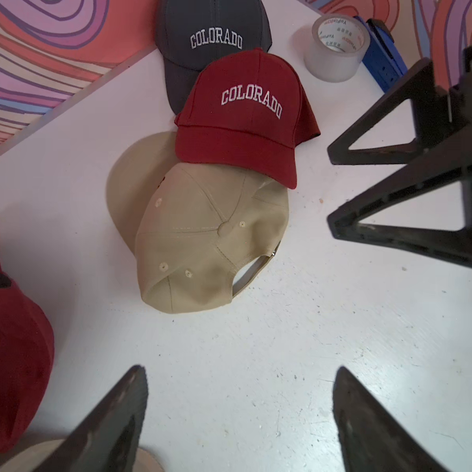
<question>What is the true length of the beige baseball cap near (209, 225), not its size in pixels?</question>
<answer>About 23.3 cm, I think.</answer>
<question>width of the beige baseball cap near (209, 225)?</question>
<answer>Best guess: 15.1 cm.</answer>
<question>Determine the physical width of the red cap near (246, 118).</question>
<answer>Best guess: 19.5 cm.</answer>
<question>Which is the more distant of the beige baseball cap near (209, 225) and the dark grey cap near (203, 30)?</question>
<answer>I think the dark grey cap.</answer>
